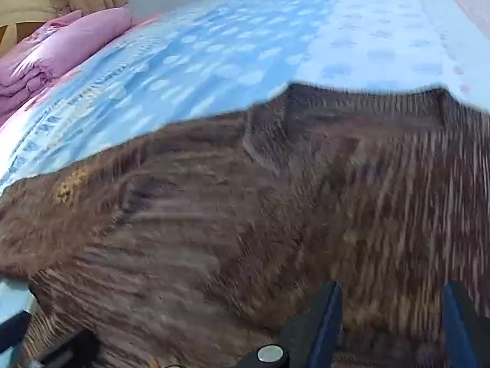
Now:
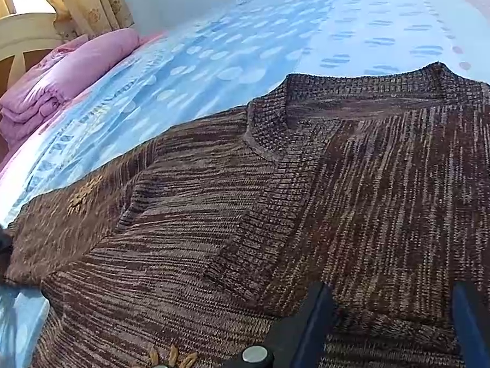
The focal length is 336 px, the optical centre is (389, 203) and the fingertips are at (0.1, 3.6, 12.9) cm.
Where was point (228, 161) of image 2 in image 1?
[227, 169]
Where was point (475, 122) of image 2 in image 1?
[475, 153]
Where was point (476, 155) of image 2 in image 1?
[474, 186]
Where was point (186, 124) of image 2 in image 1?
[182, 123]
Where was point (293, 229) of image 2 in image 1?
[295, 249]
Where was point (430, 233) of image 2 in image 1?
[429, 260]
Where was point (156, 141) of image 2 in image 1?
[151, 139]
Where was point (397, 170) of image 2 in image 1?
[398, 195]
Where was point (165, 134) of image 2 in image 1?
[160, 131]
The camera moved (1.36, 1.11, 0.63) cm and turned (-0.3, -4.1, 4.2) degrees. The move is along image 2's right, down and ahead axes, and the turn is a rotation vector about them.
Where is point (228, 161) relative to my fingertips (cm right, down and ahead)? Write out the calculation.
Match in image 1: (227, 169)
Lens distortion: large, but it mostly cancels out here
With the camera's turn undone = (227, 169) rotated by (0.3, 4.1, -4.2) degrees = (254, 179)
Shift in x = 254 - 228 = 26 px
Pixels from centre = 254 - 389 = -135 px
Depth = (focal length × move right - pixels from centre × move ahead) / shift = (336 × 1.36 - (-135) × 0.63) / 26 = (456.96 - (-85.05)) / 26 = 542.01 / 26 = 20.8 cm
Right of the camera ≈ -10.9 cm
Down from the camera ≈ -2.8 cm
From the fingertips = (right, down, depth) - fingertips = (-10.9, -2.8, 20.8) - (0.1, 3.6, 12.9) = (-11.0, -6.4, 7.9) cm
Is that point where the fingertips would close? no
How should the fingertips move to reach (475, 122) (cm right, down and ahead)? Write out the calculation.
Match in image 1: (475, 153)
Lens distortion: small
With the camera's turn undone = (475, 153) rotated by (0.3, 4.1, -4.2) degrees = (497, 143)
Shift in x = 497 - 475 = 22 px
Pixels from centre = 497 - 389 = 108 px
Depth = (focal length × move right - pixels from centre × move ahead) / shift = (336 × 1.36 - 108 × 0.63) / 22 = (456.96 - 68.04) / 22 = 388.92 / 22 = 17.7 cm
Right of the camera ≈ 4.7 cm
Down from the camera ≈ -4.4 cm
From the fingertips = (right, down, depth) - fingertips = (4.7, -4.4, 17.7) - (0.1, 3.6, 12.9) = (4.6, -8.0, 4.8) cm
Is that point where the fingertips would close? no
